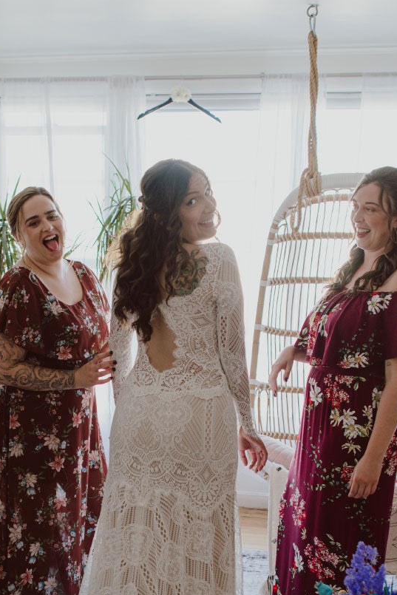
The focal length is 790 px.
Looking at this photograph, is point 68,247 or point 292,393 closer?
point 292,393

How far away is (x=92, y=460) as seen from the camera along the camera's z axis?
284 cm

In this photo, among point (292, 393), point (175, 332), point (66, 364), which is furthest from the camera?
point (292, 393)

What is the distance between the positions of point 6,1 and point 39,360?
5.54 ft

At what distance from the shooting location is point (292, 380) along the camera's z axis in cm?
348

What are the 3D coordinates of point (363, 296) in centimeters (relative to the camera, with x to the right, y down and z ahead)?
(49, 0, 241)

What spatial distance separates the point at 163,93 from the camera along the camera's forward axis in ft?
14.7

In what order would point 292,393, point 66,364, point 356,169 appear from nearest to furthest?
point 66,364
point 292,393
point 356,169

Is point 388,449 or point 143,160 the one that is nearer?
point 388,449

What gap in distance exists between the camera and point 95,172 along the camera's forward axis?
4.46m

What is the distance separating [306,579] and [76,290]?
4.12ft

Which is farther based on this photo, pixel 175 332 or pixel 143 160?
pixel 143 160

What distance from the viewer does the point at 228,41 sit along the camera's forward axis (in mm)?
4201

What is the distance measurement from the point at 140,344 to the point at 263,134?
7.65ft

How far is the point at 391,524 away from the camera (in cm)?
301

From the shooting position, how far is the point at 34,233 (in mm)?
2708

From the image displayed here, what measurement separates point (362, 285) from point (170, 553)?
99 cm

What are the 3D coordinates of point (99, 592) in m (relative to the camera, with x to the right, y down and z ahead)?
(-0.28, 0.84, 2.16)

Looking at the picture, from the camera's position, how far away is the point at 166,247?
7.17 ft

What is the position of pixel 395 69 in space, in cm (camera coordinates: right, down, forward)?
(99, -114, 424)

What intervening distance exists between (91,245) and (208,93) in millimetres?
1027

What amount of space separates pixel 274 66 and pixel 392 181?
6.80ft

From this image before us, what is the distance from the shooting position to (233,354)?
223 cm
